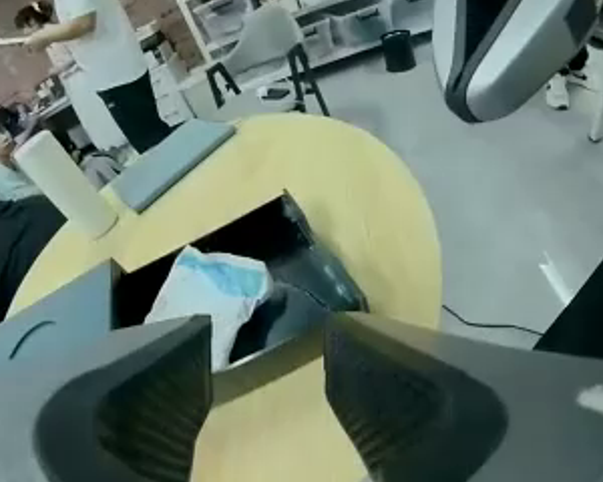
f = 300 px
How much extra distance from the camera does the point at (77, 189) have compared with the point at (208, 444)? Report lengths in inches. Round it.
6 inches.
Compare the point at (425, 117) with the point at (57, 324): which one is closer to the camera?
The point at (57, 324).
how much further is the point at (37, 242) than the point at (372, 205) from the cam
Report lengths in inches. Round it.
15 inches.
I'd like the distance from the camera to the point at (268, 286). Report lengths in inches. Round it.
10 inches.
